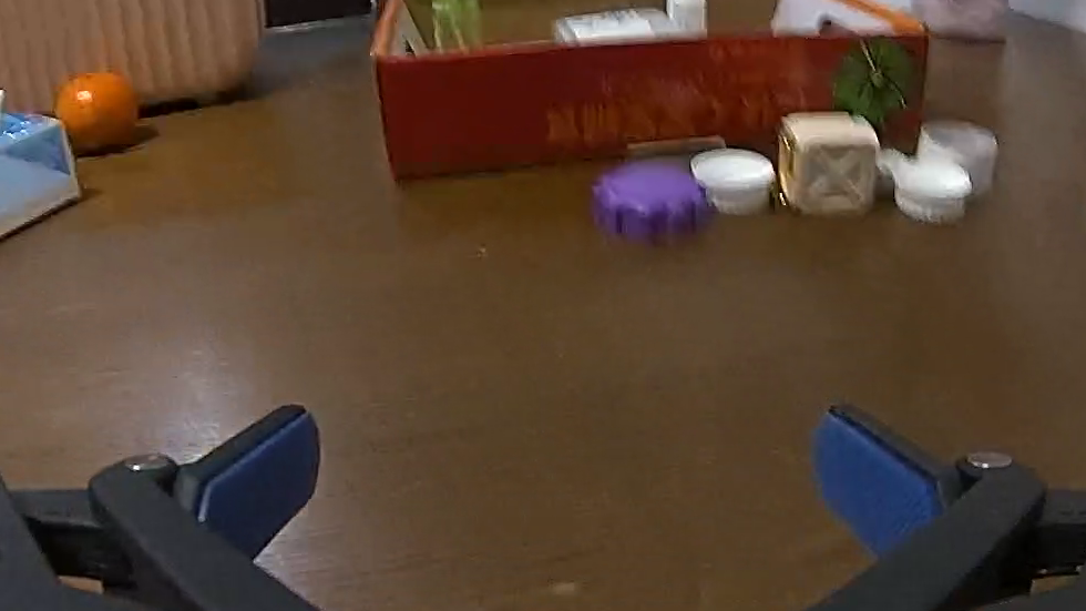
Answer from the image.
If a cursor moved straight across the picture from left to right, would it pass the beige cube seen at <827, 164> before the purple lid? no
To find the beige cube seen at <827, 164> in the image after spotting the purple lid, should I look right or left? right
